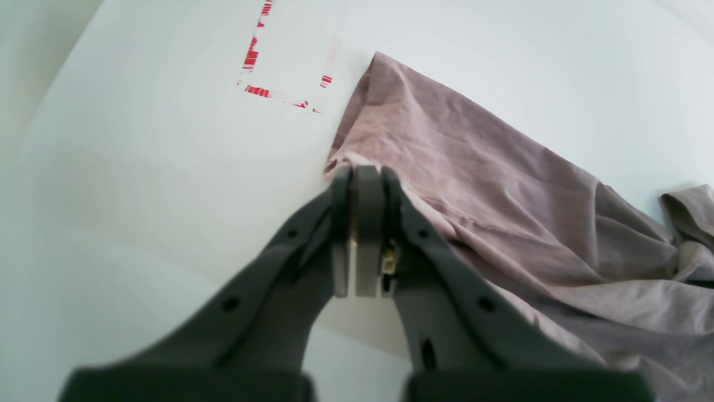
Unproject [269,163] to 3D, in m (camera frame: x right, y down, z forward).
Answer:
(-0.082, -0.036, 0.264)

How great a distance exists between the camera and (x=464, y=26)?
357mm

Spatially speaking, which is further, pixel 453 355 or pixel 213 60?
pixel 213 60

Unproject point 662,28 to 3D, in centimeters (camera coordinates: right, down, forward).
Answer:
(42.7, -25.0, 42.0)

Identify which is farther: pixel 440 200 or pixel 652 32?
pixel 652 32

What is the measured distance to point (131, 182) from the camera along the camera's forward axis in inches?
9.55

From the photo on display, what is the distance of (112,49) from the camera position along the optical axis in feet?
0.905

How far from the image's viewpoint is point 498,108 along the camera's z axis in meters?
0.325

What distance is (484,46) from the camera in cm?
35.2

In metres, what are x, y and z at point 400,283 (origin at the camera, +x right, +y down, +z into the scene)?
(0.012, 0.025, 0.095)

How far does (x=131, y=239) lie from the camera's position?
23.0 centimetres

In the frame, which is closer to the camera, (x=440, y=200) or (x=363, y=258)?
(x=363, y=258)

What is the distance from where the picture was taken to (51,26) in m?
0.277

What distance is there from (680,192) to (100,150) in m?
0.570

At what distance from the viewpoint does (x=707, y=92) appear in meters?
0.399

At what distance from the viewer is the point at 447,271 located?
2.79 inches

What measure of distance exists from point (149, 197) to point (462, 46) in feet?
1.152

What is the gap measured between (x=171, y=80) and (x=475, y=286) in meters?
0.318

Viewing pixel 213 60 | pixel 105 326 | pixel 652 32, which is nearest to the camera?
pixel 105 326

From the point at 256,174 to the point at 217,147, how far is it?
4.3cm

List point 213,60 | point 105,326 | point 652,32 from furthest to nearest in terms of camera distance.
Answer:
point 652,32, point 213,60, point 105,326

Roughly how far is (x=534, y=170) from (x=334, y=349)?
0.230 meters
